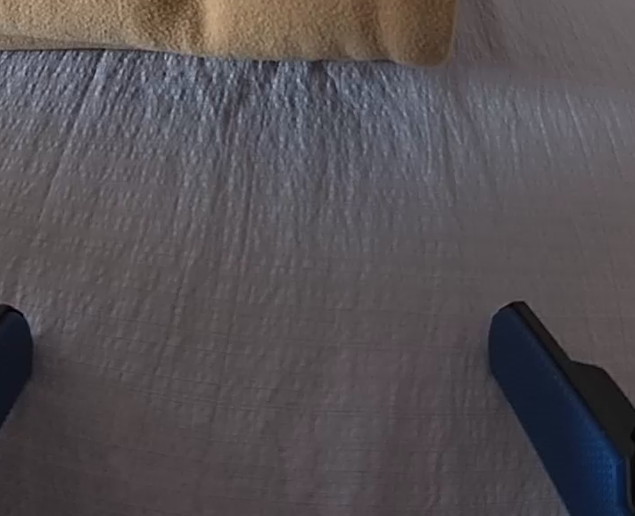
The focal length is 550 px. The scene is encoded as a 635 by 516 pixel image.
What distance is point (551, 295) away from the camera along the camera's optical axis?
14.3 cm

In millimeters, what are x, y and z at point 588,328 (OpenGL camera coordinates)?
(76, -22, -140)

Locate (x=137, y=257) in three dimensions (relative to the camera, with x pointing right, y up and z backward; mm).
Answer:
(-46, -1, -137)

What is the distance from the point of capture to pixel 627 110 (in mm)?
167

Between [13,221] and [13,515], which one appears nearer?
[13,515]

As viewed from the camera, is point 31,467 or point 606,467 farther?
point 31,467

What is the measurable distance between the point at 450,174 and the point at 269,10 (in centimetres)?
6.9

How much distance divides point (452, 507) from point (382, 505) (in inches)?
0.66

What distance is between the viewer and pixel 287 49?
0.133m

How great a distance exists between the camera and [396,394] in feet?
0.421

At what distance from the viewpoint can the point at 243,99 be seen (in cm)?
15.9

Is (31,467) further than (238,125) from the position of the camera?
No

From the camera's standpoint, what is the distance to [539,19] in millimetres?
180

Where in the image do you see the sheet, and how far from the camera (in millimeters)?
[443, 250], 146 millimeters

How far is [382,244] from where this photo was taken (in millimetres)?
146

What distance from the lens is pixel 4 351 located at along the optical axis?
0.102 meters

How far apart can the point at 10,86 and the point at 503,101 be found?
0.163m

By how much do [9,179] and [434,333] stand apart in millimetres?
127
